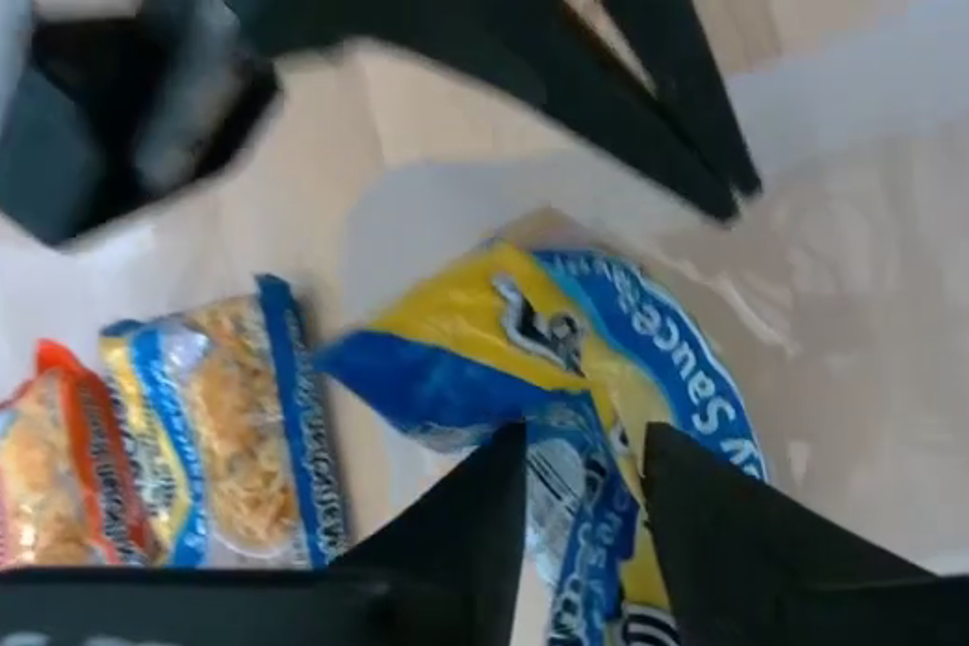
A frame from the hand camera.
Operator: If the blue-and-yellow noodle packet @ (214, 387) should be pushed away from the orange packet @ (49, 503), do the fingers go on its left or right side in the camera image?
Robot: left
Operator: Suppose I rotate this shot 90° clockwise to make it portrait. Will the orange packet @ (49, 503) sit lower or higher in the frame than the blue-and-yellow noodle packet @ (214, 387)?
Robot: higher
